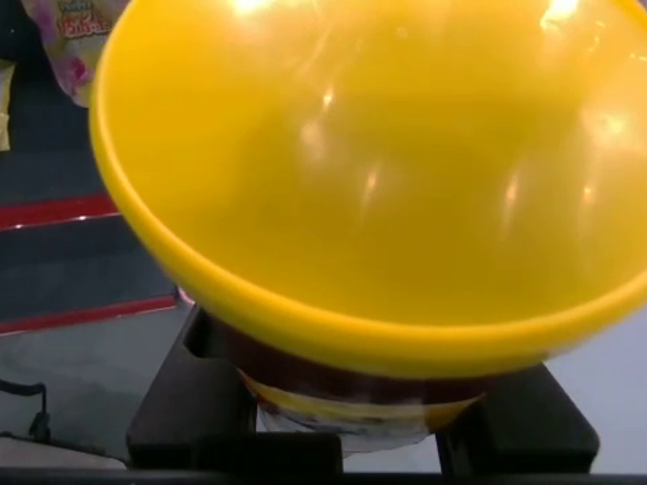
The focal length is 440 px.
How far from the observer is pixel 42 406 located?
0.996 m

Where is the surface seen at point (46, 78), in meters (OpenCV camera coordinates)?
(-0.488, -0.289, 0.758)

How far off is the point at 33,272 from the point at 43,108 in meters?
0.448

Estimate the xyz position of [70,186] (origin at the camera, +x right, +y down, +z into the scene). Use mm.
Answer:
(-406, -90, 695)

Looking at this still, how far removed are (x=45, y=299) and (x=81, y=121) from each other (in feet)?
1.577

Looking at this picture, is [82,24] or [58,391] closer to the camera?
[82,24]

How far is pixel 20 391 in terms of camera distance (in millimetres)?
990

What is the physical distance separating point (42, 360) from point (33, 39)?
0.718m

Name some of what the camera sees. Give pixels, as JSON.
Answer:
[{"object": "yellow lid", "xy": [410, 160]}]

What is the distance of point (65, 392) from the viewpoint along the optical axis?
1020 mm

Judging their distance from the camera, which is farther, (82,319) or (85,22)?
(82,319)

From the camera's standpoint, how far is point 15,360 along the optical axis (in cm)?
101.8

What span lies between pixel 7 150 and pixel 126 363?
58.1cm

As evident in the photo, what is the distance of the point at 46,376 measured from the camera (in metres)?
1.022

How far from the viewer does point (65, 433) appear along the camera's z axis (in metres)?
0.993

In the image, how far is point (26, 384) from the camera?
39.67 inches

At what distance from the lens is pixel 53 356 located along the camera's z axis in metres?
1.039
